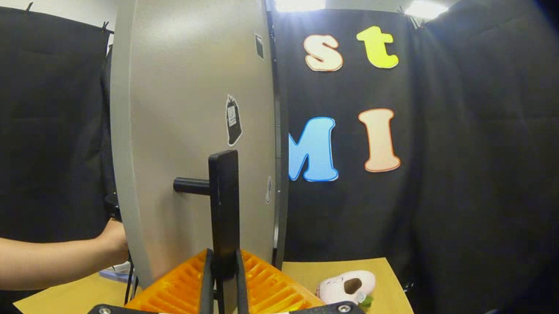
Query: what depth is the spot at 149,152 at
I need it in centimeters.
Result: 10.6 centimetres
Query: Estimate how far from the lens the spot at 402,58 is. I need it in centimeters.
Result: 101.0 centimetres
Query: Check which of the spot at 356,165 and the spot at 188,189 is farther from the camera.
Result: the spot at 356,165
Query: Please give distance of the spot at 137,202 from the spot at 149,152. I need it in centimeters.
Result: 3.0 centimetres
Query: what depth is the spot at 376,217 at
I need it in centimeters.
Result: 96.9 centimetres
Query: Depth to the spot at 137,202, please. I need it in centimeters.
Result: 9.7 centimetres
Query: the depth at the spot at 154,295 in centimeters?
Result: 7.9 centimetres
